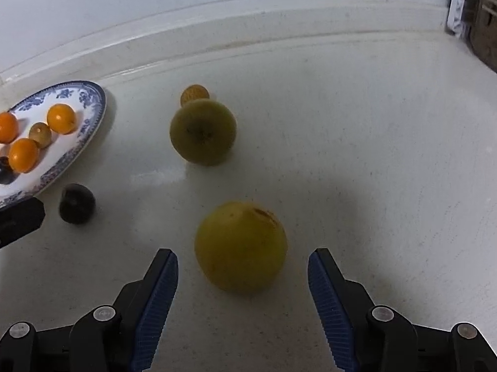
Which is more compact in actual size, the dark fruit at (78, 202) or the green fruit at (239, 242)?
The dark fruit.
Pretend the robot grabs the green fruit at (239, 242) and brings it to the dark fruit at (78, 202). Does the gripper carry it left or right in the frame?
Left.
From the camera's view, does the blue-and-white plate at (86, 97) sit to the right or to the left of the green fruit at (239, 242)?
Left.
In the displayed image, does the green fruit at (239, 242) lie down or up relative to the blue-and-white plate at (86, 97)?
Down.
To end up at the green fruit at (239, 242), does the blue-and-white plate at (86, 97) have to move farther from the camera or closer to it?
Closer.
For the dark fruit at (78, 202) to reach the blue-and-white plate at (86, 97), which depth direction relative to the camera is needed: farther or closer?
Farther.
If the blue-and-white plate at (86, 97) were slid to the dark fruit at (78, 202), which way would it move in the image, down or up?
Down.
